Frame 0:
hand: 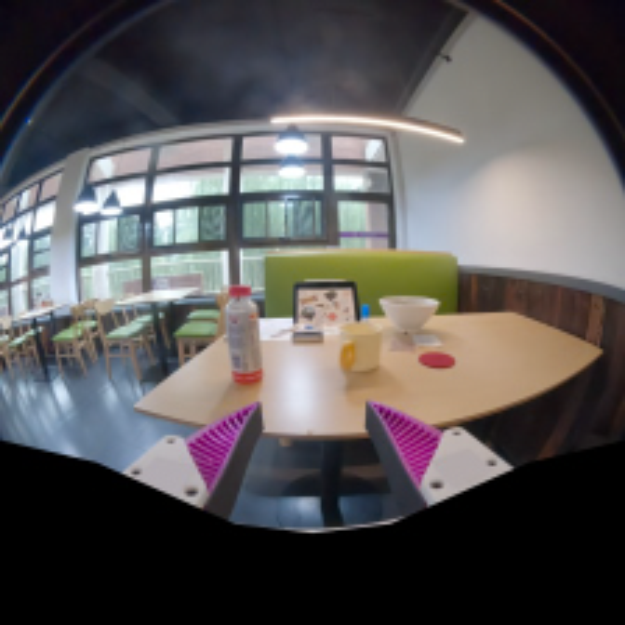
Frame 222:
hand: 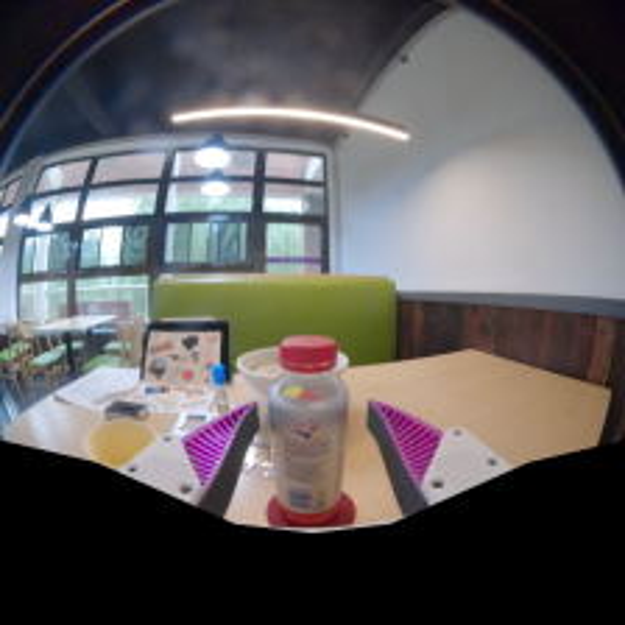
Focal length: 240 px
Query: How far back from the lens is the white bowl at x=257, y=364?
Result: 1.6 ft
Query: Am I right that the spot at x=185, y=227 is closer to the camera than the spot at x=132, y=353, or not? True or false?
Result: false
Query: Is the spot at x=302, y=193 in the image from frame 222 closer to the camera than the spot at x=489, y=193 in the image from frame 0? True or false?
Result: false
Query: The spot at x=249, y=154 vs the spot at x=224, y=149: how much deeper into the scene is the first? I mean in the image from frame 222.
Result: 4.2 ft
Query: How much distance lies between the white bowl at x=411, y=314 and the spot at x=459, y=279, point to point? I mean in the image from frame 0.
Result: 3.8 ft
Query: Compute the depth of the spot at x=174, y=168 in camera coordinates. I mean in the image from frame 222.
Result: 8.0 ft
